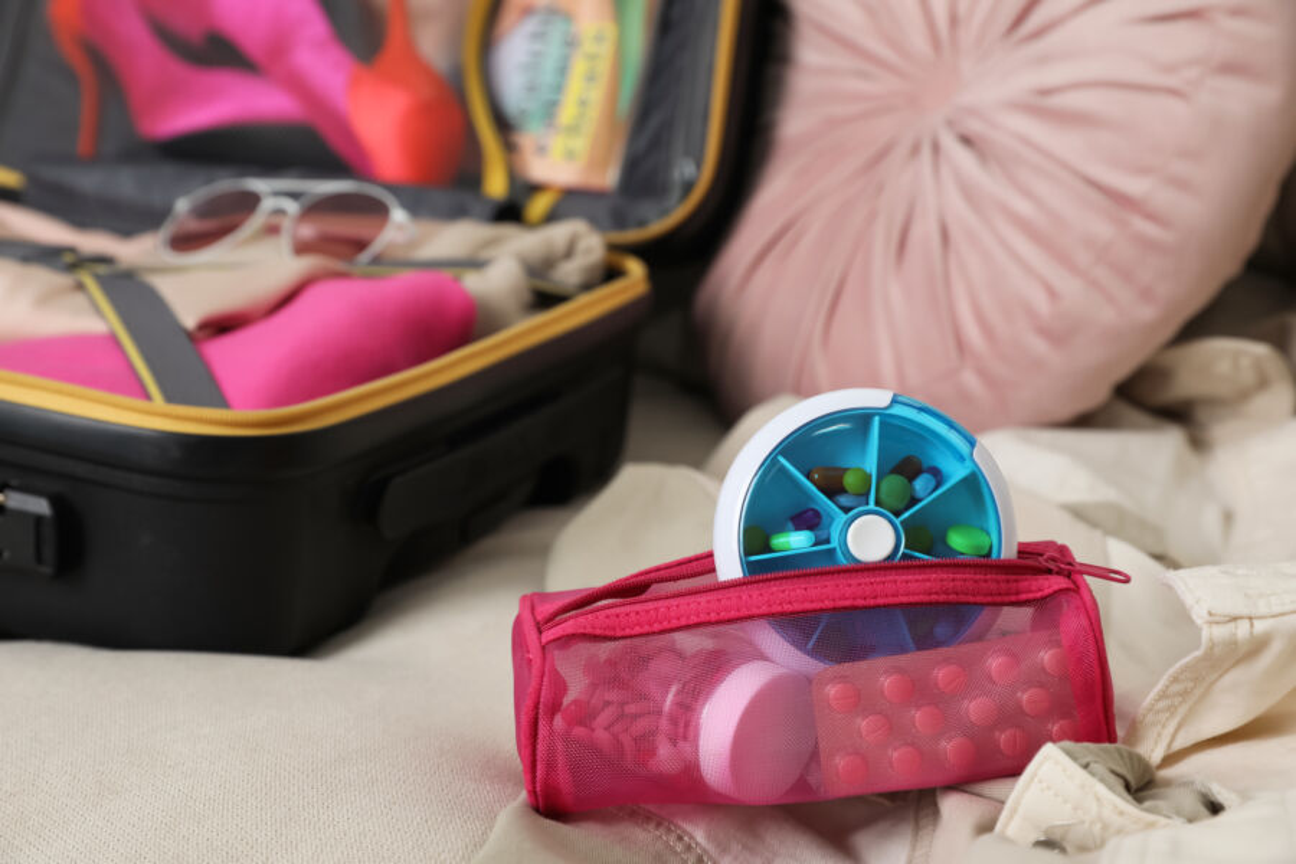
With the gripper opened to 3.1cm, will the pink round container in pouch at (699, 716) fit between the fingers? Reply YES or NO.
Answer:
NO
With the gripper opened to 12cm, will the round pill organizer fit between the fingers? Reply YES or NO.
Answer:
YES
What is the longest measurement of the sunglasses (centimeters)?
Answer:
13.0cm end to end.
What's the end-to-end length of the sunglass lens at (340, 225) (centimeters)?
Answer:
I'd guess 5.3cm.
How much distance separates the camera from the pink round container in pouch at (699, 716) (centimeters)?
Answer:
The depth is 56.4cm.
